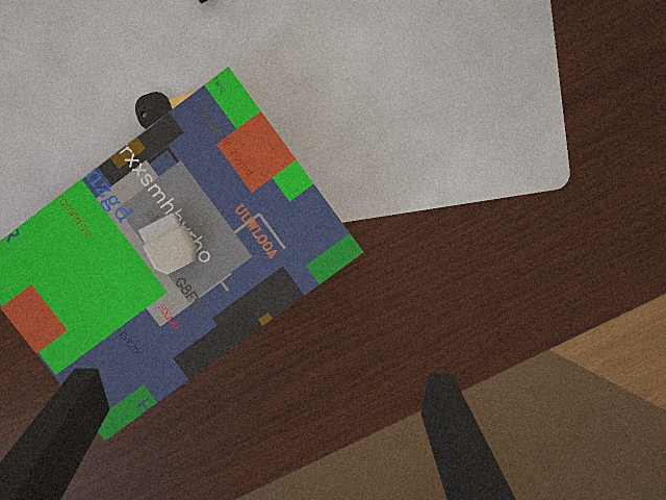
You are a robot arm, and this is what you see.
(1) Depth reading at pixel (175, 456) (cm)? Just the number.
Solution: 26.9
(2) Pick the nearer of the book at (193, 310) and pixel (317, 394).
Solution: book at (193, 310)
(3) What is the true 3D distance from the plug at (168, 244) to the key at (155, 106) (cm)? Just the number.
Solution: 9.8
